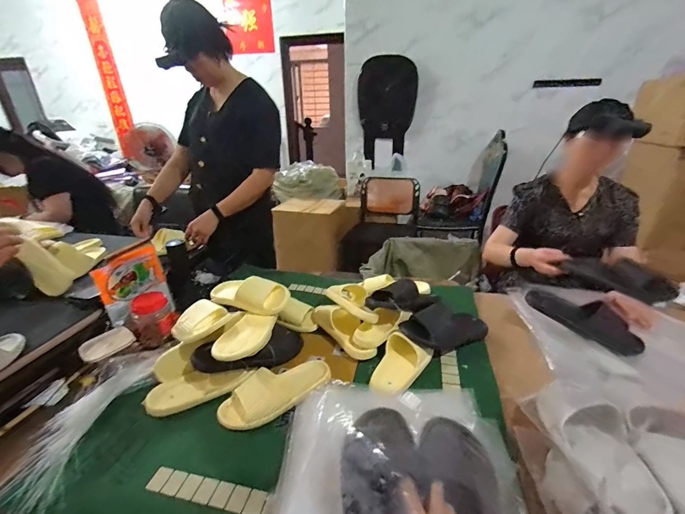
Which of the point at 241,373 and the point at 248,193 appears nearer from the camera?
the point at 241,373

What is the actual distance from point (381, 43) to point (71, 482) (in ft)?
7.99

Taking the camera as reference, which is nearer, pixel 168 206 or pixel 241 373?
pixel 241 373

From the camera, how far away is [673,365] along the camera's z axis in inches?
28.65

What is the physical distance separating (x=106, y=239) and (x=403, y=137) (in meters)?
1.89

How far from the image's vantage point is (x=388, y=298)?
2.745 ft

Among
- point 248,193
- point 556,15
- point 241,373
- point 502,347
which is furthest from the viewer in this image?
point 556,15

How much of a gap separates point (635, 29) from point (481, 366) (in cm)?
212.4

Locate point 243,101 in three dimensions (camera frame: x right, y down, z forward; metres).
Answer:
(-0.365, -0.570, 1.177)

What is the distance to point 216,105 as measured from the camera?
44.67 inches

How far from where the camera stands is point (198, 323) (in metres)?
0.75

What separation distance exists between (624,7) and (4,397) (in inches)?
111.75

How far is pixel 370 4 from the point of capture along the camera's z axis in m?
1.99

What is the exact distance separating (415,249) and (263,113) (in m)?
0.82

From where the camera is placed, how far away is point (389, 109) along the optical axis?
2251 mm

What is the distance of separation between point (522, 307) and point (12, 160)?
7.114ft

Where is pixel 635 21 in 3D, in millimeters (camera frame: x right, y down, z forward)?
(1533, -1232, 1678)

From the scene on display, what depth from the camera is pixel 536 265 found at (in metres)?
0.99

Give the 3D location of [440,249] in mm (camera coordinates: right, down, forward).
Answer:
(409, -33, 1344)

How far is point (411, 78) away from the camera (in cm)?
215.5

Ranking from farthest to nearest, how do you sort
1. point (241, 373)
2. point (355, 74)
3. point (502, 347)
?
point (355, 74)
point (502, 347)
point (241, 373)

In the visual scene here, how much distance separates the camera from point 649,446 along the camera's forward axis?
46.2 cm
